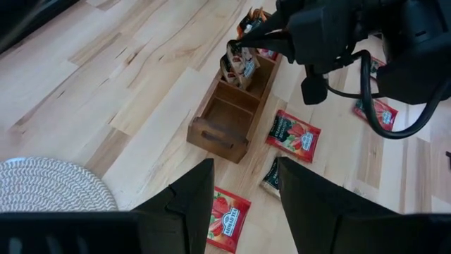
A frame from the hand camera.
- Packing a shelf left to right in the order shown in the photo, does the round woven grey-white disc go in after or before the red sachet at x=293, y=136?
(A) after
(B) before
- B
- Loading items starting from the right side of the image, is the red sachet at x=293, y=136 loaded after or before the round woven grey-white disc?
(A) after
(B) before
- B
